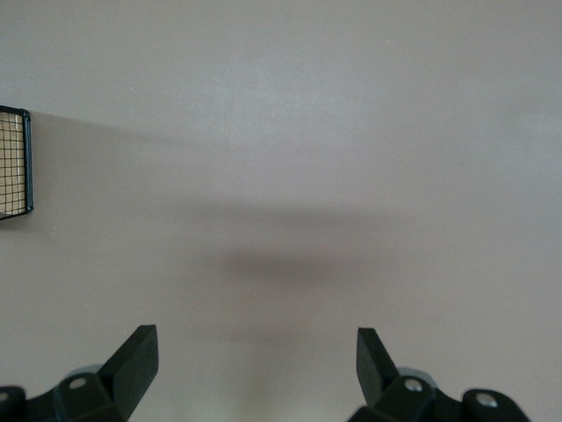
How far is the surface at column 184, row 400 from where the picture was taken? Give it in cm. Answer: 60.2 cm.
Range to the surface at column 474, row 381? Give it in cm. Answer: 60.9 cm.
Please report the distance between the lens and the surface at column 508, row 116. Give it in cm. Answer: 52.7 cm from the camera.
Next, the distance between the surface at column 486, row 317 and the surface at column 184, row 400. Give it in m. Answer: The distance is about 0.551 m.
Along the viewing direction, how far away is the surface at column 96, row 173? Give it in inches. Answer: Somewhere near 20.8 in.
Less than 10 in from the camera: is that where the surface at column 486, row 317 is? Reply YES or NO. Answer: NO.
